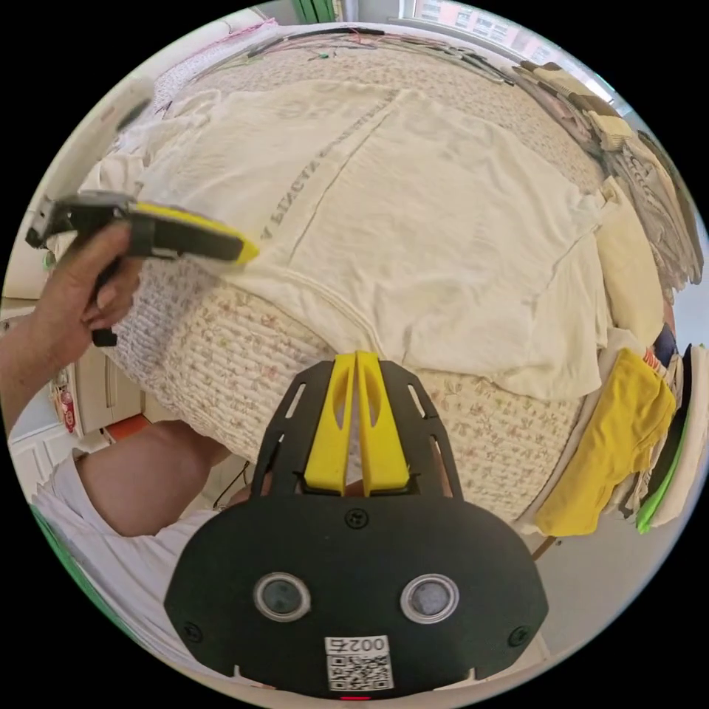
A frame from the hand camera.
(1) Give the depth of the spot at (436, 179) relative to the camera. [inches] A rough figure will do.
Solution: 7 in
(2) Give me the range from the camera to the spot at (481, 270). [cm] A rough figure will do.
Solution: 18 cm
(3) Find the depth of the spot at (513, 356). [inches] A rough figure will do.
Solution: 7 in
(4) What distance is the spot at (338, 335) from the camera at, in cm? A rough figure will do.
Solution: 19 cm
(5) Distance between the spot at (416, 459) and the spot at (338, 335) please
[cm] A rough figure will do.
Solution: 14 cm
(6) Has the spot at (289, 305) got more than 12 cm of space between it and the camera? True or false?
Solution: true
